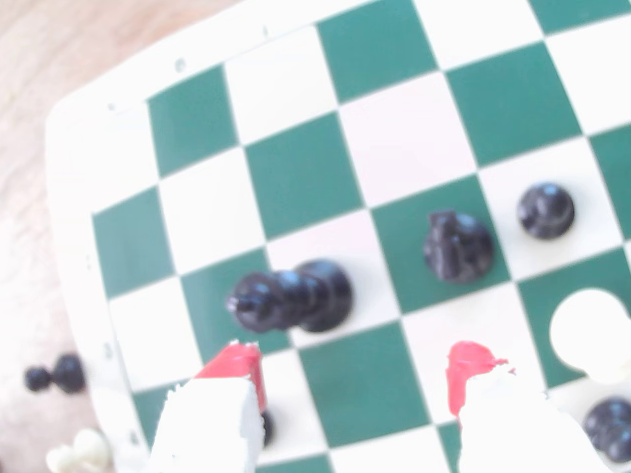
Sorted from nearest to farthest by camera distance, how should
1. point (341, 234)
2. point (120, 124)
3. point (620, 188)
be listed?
1. point (620, 188)
2. point (341, 234)
3. point (120, 124)

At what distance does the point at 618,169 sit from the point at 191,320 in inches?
6.13

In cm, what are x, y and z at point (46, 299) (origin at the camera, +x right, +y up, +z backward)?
(-12.2, -2.7, -24.4)

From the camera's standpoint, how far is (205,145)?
8.76 inches

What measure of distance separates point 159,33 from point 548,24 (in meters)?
0.157

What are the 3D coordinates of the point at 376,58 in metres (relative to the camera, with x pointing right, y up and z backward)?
(0.020, 0.062, -0.204)

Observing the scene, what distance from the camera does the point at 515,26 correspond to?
0.622 ft

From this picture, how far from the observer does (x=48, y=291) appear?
244 mm

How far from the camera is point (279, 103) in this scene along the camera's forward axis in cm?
21.4

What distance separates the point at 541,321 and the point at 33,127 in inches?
9.39

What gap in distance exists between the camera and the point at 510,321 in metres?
0.180

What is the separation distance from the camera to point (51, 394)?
24.0 centimetres

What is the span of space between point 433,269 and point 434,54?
73 mm

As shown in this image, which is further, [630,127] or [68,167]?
[68,167]

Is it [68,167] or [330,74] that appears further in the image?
[68,167]

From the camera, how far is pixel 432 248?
0.570ft

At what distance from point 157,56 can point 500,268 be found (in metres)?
0.160

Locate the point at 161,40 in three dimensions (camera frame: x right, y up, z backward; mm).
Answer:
(-68, 82, -237)

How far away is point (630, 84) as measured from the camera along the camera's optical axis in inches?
6.86

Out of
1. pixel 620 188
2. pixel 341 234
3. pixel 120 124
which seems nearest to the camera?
pixel 620 188

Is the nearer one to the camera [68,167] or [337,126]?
[337,126]

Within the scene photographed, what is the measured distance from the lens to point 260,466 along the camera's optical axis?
0.202 metres

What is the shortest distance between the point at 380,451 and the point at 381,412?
0.54 inches
